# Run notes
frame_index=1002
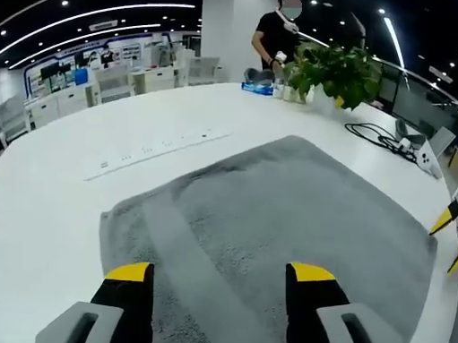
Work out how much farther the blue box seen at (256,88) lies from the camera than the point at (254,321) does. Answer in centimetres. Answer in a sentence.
How much farther the blue box seen at (256,88) is than the point at (254,321) from the camera: 68.7 centimetres.
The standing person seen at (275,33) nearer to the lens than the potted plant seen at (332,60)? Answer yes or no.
no
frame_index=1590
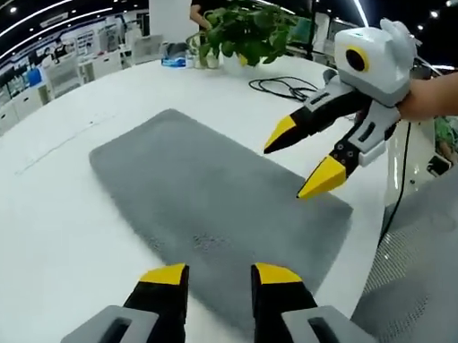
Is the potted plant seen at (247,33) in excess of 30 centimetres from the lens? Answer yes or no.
yes
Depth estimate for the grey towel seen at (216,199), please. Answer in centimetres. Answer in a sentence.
Relative to the camera, the grey towel seen at (216,199) sits at a depth of 23.1 centimetres.
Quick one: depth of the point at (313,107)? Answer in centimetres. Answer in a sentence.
From where the picture was taken, the point at (313,107) is about 19.1 centimetres away.
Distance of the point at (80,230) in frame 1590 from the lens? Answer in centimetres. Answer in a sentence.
The depth at the point at (80,230) in frame 1590 is 17.6 centimetres.
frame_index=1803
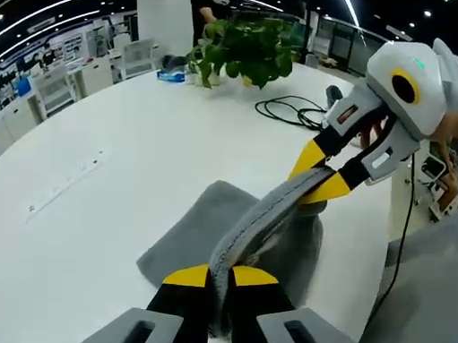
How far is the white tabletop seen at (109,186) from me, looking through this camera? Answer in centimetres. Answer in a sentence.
Looking through the camera, the white tabletop seen at (109,186) is about 31.2 centimetres away.
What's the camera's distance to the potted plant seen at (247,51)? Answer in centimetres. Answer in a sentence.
The depth of the potted plant seen at (247,51) is 49.5 centimetres.
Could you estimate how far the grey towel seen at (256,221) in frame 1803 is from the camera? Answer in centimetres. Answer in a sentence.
The grey towel seen at (256,221) in frame 1803 is at a depth of 12.5 centimetres.
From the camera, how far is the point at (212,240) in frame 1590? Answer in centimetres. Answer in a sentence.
The depth at the point at (212,240) in frame 1590 is 18.9 centimetres.
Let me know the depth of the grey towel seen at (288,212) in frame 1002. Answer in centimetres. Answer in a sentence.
Relative to the camera, the grey towel seen at (288,212) in frame 1002 sits at a depth of 22.0 centimetres.
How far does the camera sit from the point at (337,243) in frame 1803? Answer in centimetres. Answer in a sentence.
The distance between the lens and the point at (337,243) in frame 1803 is 25.6 centimetres.
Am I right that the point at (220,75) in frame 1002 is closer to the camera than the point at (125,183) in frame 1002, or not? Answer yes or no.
no
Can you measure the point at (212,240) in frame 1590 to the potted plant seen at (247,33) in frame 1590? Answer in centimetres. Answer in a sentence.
In the real scene, the point at (212,240) in frame 1590 and the potted plant seen at (247,33) in frame 1590 are separated by 60.6 centimetres, point to point.
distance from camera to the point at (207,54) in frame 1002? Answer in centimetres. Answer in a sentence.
The camera sees the point at (207,54) in frame 1002 at a depth of 314.5 centimetres.
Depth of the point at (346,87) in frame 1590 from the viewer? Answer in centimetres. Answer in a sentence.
The distance from the camera to the point at (346,87) in frame 1590 comes out to 17.1 centimetres.
